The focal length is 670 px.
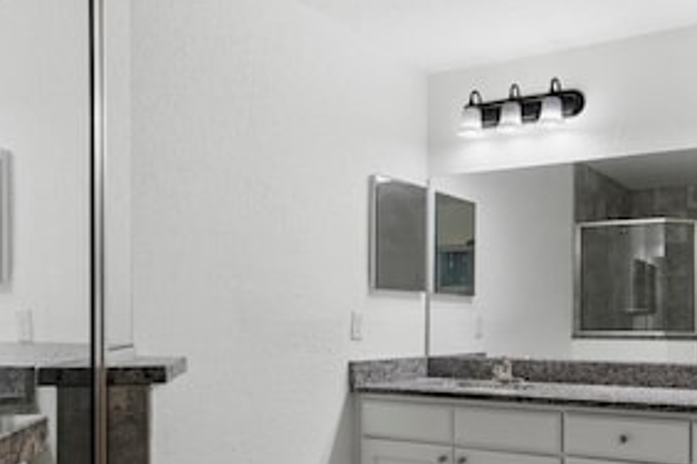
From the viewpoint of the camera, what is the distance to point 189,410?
87.7 inches

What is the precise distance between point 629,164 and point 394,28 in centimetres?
113

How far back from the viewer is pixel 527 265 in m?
2.97

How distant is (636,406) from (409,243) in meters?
1.39

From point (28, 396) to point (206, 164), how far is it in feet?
4.66

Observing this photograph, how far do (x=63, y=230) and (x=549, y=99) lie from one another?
2205 millimetres

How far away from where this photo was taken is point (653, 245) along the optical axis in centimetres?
263

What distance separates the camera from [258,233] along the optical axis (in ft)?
8.32

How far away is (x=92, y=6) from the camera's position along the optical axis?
1.58 metres

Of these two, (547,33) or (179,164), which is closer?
(179,164)

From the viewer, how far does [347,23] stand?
2964mm

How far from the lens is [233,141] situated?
2.49 metres

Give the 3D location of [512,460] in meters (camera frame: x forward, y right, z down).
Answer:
(2.32, 0.60, 0.84)

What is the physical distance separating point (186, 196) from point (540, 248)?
148 cm

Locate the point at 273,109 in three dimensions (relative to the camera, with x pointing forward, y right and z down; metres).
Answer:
(2.66, -0.23, -0.42)

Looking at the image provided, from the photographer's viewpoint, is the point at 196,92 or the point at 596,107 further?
the point at 596,107

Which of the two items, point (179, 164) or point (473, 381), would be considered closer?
point (179, 164)

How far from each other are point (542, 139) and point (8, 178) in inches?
95.4

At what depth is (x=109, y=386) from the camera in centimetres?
139

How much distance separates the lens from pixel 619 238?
272 cm

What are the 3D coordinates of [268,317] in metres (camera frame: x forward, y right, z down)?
(2.54, -0.26, 0.32)
